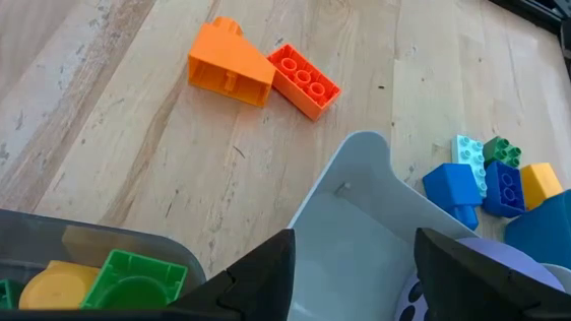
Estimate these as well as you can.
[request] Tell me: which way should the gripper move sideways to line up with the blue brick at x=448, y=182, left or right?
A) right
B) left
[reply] A) right
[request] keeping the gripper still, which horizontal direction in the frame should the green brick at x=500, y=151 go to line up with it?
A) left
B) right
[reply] A) left
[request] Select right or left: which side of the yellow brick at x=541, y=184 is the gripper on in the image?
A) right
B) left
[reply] B) left
